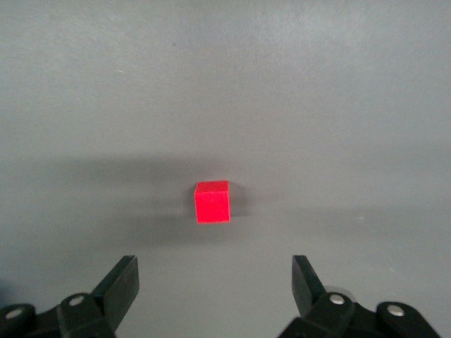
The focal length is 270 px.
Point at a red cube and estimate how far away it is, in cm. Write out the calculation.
Pixel: (212, 198)
Edge pixels: (211, 182), (213, 222)
Apparent span = sqrt((213 - 211)^2 + (222 - 182)^2) = 40 px
True span ≈ 4.4 cm
Depth = focal length * true span / apparent span = 270 * 4.4 / 40 = 29.7 cm
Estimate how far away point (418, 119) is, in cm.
29.3
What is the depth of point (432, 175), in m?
0.31
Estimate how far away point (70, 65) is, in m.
0.28
